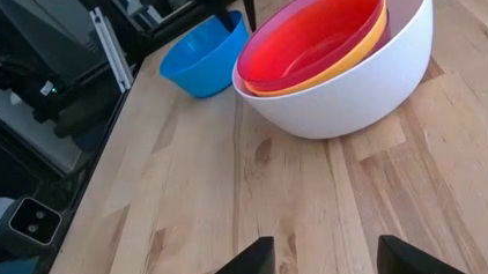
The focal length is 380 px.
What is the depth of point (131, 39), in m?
0.674
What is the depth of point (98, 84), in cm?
73.6
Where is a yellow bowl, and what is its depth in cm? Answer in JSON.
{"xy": [356, 53], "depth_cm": 23.6}
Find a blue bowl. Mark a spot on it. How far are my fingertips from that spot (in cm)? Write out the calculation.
Where the fingertips would meet: at (327, 250), depth ~ 10.9 cm
Blue bowl: at (198, 64), depth ~ 40.1 cm
Ahead = object depth - fingertip depth = 40.1 - 10.9 = 29.2 cm
Right of the fingertips ~ -11.0 cm
Down from the fingertips ~ -14.9 cm
Total distance = sqrt(ahead**2 + right**2 + down**2) = sqrt(29.2**2 + (-11.0)**2 + (-14.9)**2) = 34.6 cm
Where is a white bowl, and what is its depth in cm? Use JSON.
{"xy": [347, 103], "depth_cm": 24.7}
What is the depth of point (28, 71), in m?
0.727
